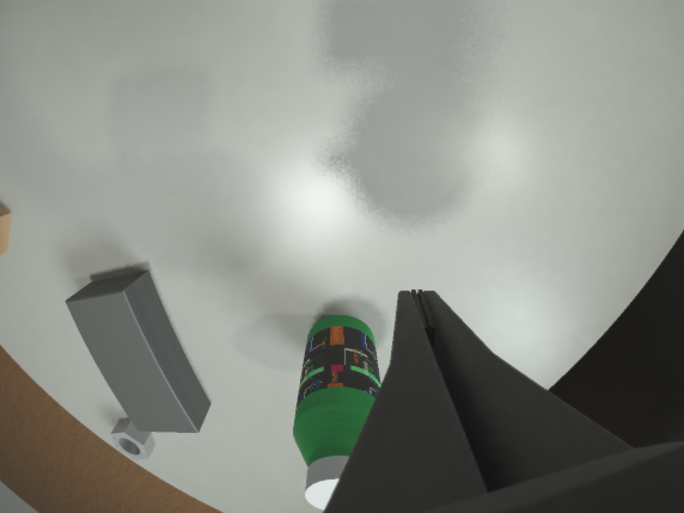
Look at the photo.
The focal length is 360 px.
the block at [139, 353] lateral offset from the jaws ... 0.17 m to the left.
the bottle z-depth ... 0.16 m.
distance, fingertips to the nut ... 0.31 m.
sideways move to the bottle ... 0.03 m to the left.
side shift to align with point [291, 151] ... 0.06 m to the left.
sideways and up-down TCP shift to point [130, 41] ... 0.17 m to the left, 0.13 m up.
